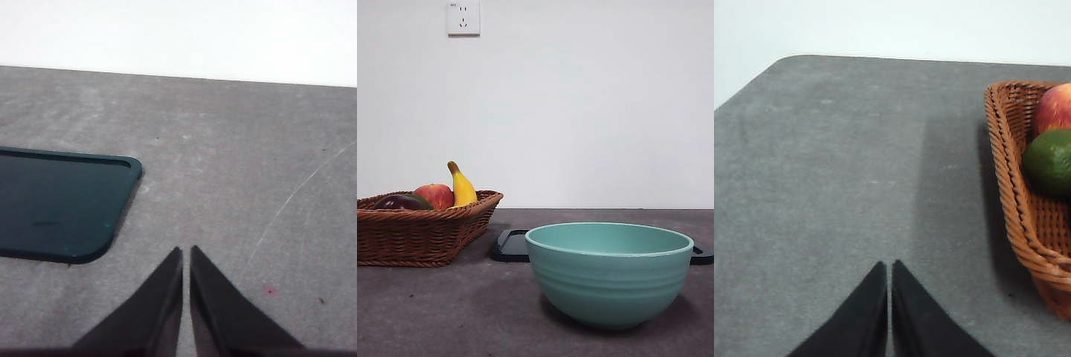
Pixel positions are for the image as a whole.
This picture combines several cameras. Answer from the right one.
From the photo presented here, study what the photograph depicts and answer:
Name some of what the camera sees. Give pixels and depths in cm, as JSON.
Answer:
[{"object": "wicker basket", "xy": [1016, 220], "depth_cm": 23.7}]

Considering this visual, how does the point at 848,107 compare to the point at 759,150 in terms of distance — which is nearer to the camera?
the point at 759,150

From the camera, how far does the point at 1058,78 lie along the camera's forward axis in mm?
639

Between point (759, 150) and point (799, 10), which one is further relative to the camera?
point (799, 10)

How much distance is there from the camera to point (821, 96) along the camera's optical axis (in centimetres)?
55.7

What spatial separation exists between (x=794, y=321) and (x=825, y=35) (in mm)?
558

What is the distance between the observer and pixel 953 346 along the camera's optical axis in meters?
0.077

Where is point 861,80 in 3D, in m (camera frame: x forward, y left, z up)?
(0.618, 0.048, 0.151)

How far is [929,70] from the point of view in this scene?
663 millimetres

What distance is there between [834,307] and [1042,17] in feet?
1.930

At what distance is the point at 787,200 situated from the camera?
13.69 inches

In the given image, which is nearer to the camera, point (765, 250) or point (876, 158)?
point (765, 250)

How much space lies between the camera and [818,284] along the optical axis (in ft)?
0.886

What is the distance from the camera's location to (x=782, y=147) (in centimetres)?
42.7

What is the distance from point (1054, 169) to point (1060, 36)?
17.31 inches

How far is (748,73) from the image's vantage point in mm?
736

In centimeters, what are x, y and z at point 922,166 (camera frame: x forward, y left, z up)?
(40.2, -3.0, 1.2)

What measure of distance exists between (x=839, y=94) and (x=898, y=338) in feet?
1.611
